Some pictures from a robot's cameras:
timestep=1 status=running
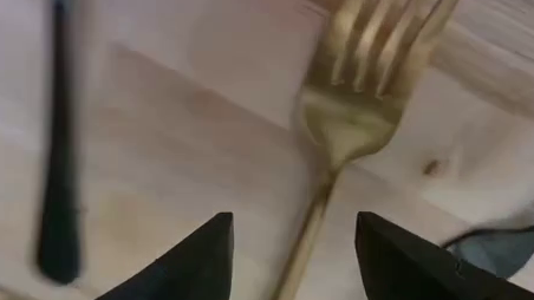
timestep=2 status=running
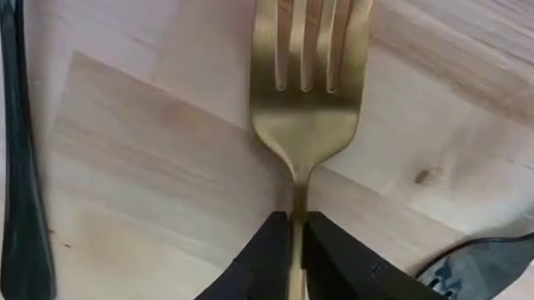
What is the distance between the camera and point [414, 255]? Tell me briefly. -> Around 11.0 cm.
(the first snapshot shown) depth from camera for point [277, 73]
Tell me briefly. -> Approximately 10.1 cm.
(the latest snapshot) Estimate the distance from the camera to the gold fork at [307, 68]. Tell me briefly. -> About 9.1 cm from the camera.
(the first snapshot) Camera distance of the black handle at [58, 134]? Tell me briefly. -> I'd estimate 11.3 cm.
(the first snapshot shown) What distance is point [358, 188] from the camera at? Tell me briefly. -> Depth: 11.1 cm.
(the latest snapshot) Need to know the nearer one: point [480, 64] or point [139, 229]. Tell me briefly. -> Point [480, 64] is nearer the lens.
